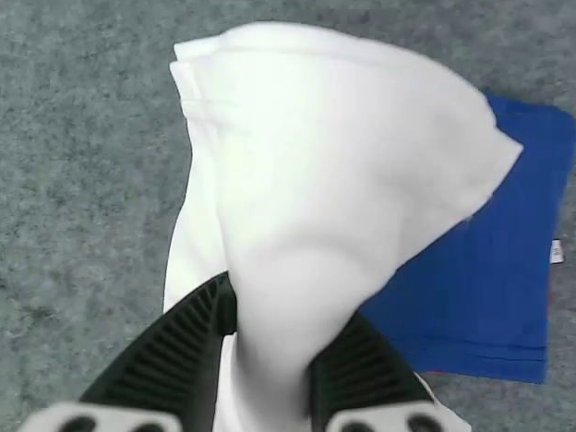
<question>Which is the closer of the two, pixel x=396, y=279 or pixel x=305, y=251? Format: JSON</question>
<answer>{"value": "pixel x=305, y=251"}</answer>
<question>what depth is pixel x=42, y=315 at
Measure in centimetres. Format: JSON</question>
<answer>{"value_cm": 26.7}</answer>
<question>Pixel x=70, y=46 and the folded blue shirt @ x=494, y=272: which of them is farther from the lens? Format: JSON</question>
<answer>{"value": "pixel x=70, y=46"}</answer>
